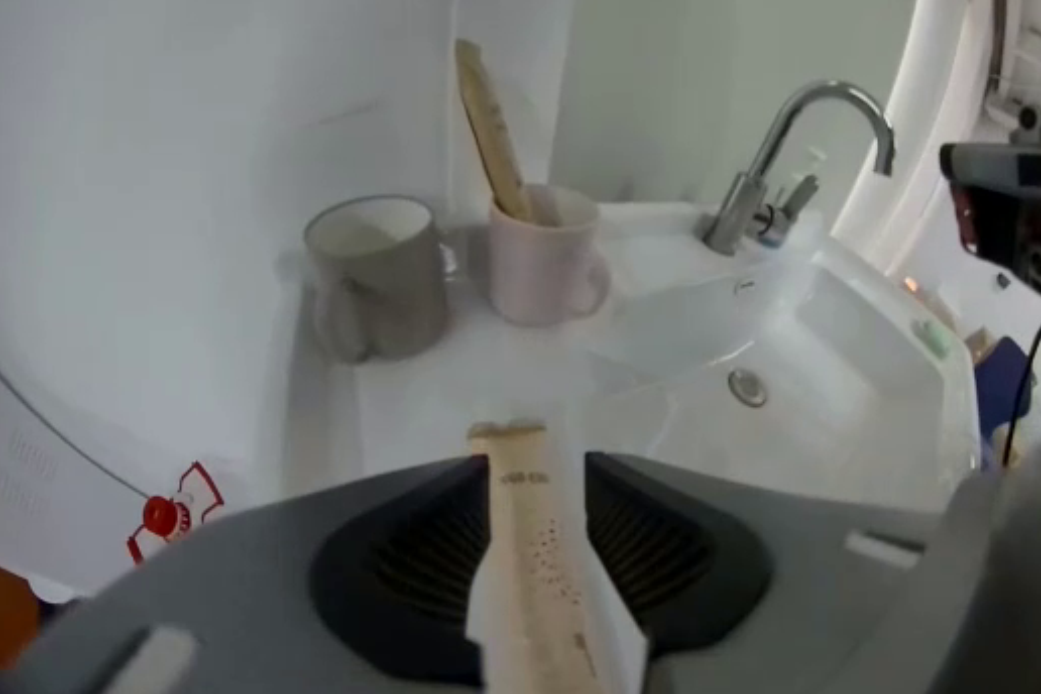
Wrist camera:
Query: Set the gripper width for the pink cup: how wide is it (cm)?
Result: Approximately 8.0 cm.
